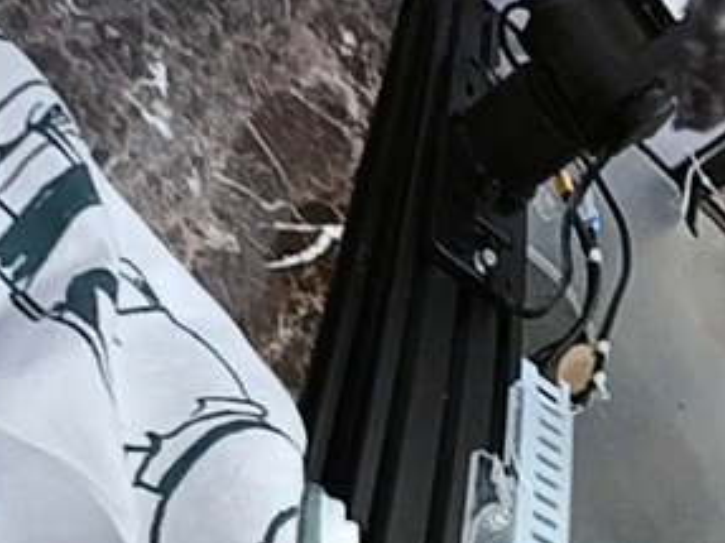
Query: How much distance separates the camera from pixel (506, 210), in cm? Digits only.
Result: 49.3
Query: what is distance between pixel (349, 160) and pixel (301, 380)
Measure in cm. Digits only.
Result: 13.9
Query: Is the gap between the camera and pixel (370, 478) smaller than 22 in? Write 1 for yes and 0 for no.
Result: 1
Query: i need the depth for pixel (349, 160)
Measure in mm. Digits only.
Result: 437
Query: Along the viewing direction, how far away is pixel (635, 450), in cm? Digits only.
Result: 48.1
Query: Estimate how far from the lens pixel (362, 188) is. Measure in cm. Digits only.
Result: 43.7
